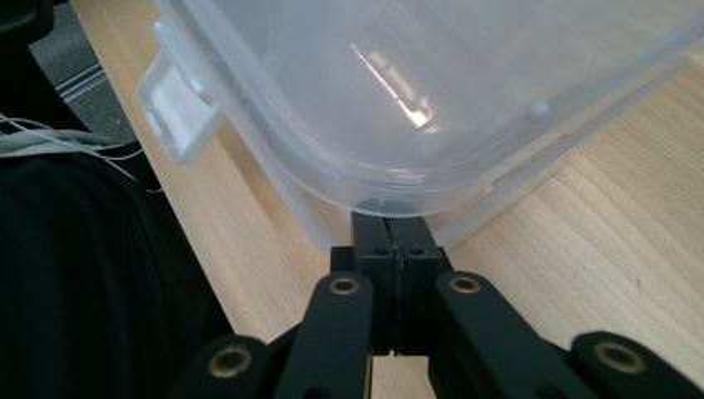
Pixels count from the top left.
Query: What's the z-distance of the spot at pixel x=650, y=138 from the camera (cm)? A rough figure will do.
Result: Maybe 24 cm.
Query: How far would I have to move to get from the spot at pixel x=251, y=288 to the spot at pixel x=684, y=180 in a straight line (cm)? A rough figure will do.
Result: Roughly 29 cm.
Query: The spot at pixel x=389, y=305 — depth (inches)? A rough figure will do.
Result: It's roughly 3 in from the lens.
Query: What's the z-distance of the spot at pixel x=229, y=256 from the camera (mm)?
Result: Estimated at 252 mm.
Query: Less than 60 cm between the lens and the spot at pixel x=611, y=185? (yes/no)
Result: yes
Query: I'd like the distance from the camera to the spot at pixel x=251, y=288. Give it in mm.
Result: Roughly 242 mm from the viewpoint.
